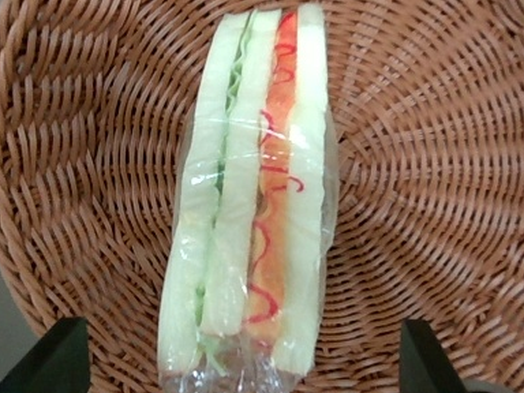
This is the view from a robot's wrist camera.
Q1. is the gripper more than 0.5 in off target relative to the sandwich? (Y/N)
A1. Y

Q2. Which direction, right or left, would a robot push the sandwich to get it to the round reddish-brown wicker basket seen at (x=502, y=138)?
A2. Right

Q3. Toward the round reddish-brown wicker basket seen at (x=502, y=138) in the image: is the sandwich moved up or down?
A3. Up

